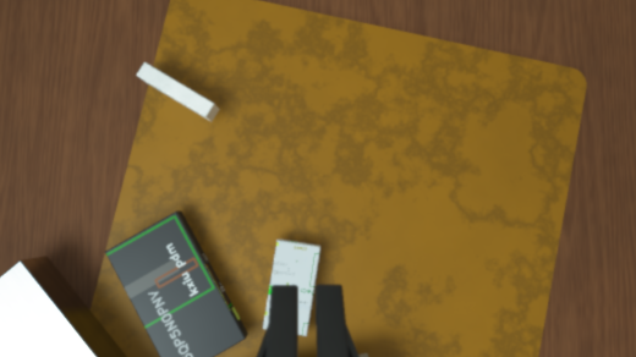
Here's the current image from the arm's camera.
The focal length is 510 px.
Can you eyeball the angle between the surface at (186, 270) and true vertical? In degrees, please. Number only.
90
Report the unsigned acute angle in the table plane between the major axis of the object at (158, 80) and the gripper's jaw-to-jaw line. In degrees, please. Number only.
32
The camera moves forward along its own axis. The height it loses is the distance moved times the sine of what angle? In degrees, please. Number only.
86
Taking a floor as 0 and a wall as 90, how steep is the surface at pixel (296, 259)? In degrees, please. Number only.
0
